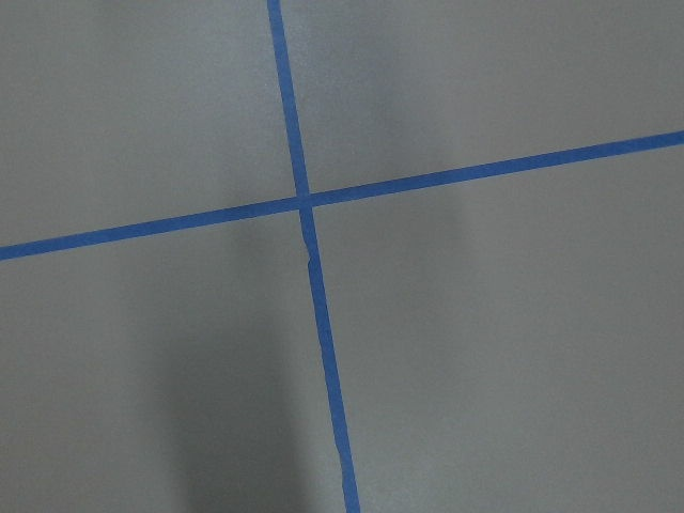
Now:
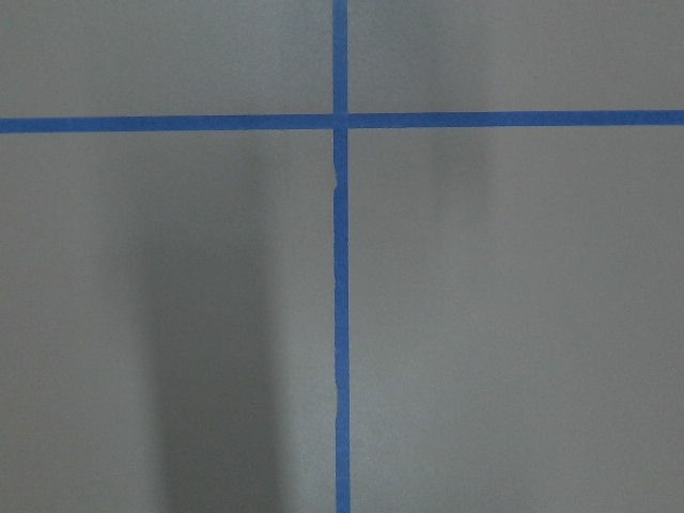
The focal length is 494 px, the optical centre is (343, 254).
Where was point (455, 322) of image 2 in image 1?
[441, 369]
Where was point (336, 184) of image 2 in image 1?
[309, 258]
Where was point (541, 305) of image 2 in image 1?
[519, 340]
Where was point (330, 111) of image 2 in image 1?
[294, 194]
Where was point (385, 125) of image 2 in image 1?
[345, 199]
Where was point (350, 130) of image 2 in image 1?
[314, 208]
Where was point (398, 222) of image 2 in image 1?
[371, 284]
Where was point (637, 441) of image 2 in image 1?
[642, 462]
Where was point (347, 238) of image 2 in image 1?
[327, 306]
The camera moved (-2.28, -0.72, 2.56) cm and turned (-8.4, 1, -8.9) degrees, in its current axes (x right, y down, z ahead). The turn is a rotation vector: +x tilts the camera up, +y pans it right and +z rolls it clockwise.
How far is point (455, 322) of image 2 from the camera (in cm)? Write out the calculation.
Match in image 1: (441, 369)
Lens distortion: small
With the camera's turn undone = (441, 369) rotated by (8.4, -1, 8.9) degrees = (417, 307)
Parallax in x = 417 - 455 = -38 px
Pixels from centre = 417 - 343 = 74 px
Depth = (focal length * move right - pixels from centre * move ahead) / parallax = (494 * (-2.28) - 74 * 2.56) / (-38) = (-1126.32 - 189.44) / (-38) = -1315.76 / (-38) = 34.6 cm
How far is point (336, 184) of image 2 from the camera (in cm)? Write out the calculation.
Match in image 1: (309, 258)
Lens distortion: small
With the camera's turn undone = (309, 258) rotated by (8.4, -1, 8.9) degrees = (305, 179)
Parallax in x = 305 - 336 = -31 px
Pixels from centre = 305 - 343 = -38 px
Depth = (focal length * move right - pixels from centre * move ahead) / parallax = (494 * (-2.28) - (-38) * 2.56) / (-31) = (-1126.32 - (-97.28)) / (-31) = -1029.04 / (-31) = 33.2 cm
